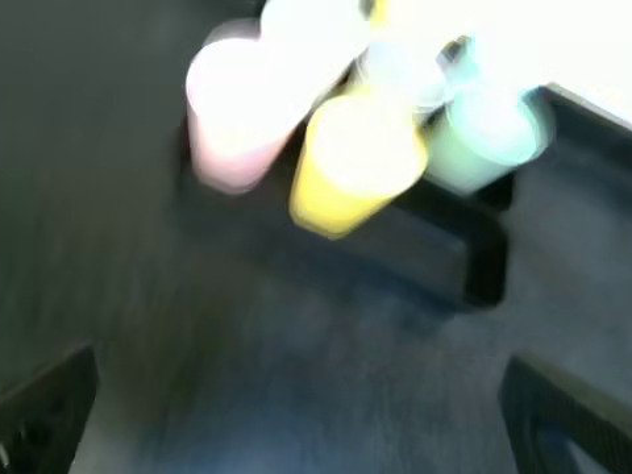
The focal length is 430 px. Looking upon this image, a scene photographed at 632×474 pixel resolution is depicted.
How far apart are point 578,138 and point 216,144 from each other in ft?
1.358

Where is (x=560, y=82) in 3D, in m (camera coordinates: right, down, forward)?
(0.238, -0.152, 0.439)

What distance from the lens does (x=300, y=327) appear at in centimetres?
30.7

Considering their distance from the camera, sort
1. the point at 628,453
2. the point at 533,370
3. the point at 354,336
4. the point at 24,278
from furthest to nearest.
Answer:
the point at 354,336
the point at 24,278
the point at 533,370
the point at 628,453

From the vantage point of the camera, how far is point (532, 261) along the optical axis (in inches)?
15.87

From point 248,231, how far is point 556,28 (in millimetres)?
331

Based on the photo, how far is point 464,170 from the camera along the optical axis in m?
0.351

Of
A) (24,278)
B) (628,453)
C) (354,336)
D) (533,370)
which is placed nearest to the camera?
(628,453)

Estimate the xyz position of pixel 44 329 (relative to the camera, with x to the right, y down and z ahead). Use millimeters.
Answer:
(-166, 57, 245)

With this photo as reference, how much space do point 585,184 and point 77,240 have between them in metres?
0.498

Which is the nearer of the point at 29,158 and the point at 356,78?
the point at 29,158

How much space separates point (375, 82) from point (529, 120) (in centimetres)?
12.8

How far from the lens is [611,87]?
0.431 metres

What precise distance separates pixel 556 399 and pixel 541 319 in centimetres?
33.7

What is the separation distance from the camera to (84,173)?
0.302 meters

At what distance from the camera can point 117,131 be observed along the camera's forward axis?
1.079 ft

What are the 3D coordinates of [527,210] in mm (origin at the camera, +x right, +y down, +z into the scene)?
(204, -26, 433)

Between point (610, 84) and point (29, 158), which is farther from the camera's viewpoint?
point (610, 84)

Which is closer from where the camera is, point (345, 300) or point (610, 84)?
point (345, 300)

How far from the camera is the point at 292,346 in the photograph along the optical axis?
29.9 centimetres

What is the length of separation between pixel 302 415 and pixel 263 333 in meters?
0.059

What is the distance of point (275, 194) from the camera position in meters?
0.352

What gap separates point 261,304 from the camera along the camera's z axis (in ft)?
1.002
